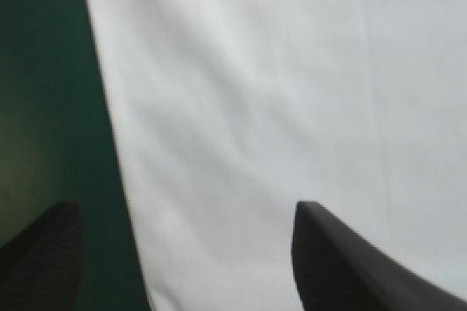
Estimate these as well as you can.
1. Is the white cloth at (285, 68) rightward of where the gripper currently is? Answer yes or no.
yes
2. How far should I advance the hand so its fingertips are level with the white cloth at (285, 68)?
around 0.110 metres
